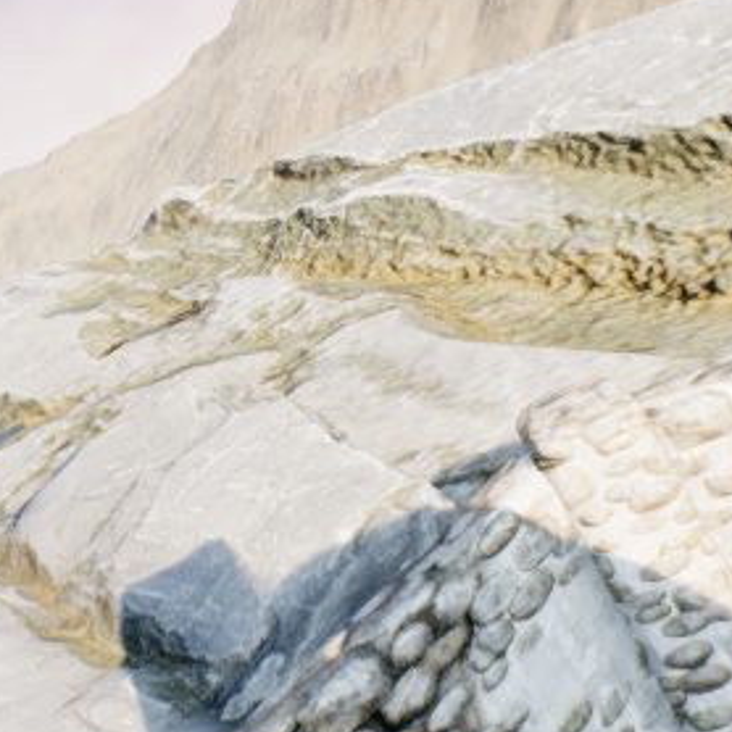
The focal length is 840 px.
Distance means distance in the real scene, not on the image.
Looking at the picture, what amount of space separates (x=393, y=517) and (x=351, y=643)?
1.19 metres

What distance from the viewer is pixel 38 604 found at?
7282mm

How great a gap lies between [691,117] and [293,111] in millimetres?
67368

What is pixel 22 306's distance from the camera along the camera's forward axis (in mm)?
14913

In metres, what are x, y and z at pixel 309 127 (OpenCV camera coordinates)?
(-5.01, -20.64, 70.65)

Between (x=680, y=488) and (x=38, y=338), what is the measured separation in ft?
35.8

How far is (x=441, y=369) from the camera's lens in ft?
28.4

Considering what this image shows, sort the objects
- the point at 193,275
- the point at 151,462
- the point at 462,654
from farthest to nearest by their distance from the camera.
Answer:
the point at 193,275, the point at 151,462, the point at 462,654

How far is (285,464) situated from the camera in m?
6.65

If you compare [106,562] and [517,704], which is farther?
[106,562]

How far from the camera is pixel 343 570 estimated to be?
6010mm

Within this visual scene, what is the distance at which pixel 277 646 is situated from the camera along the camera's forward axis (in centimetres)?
593

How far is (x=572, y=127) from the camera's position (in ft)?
35.4

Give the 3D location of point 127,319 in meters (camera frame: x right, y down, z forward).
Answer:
(-3.72, -0.73, 12.69)

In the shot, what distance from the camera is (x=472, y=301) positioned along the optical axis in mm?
10384

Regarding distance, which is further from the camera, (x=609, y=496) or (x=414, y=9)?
(x=414, y=9)

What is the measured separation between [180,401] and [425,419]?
7.58 ft

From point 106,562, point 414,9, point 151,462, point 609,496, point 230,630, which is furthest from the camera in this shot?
point 414,9

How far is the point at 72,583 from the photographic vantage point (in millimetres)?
7254

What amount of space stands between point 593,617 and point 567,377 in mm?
2598

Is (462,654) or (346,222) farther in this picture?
(346,222)

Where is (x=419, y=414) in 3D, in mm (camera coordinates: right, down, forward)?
(457, 418, 8311)

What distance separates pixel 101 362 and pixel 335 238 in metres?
3.90
